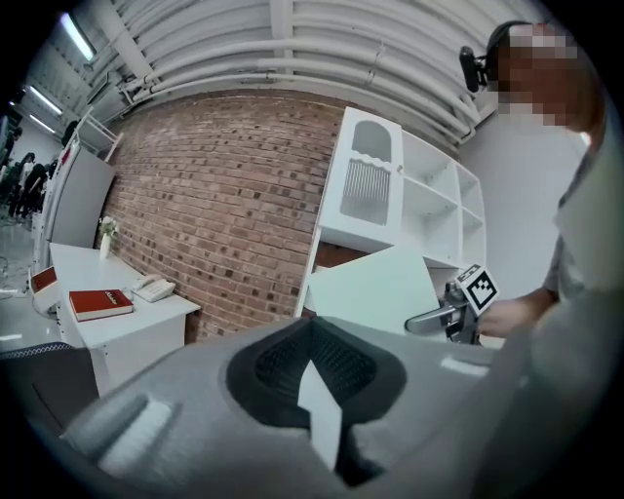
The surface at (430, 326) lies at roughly 20.5 centimeters from the camera.
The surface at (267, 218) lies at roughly 79.6 centimeters from the camera.
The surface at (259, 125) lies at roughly 86.4 centimeters from the camera.
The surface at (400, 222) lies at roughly 50.0 centimeters from the camera.
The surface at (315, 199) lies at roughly 83.0 centimeters from the camera.
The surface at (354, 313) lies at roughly 27.1 centimeters from the camera.
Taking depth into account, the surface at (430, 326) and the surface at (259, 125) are 136.7 centimeters apart.
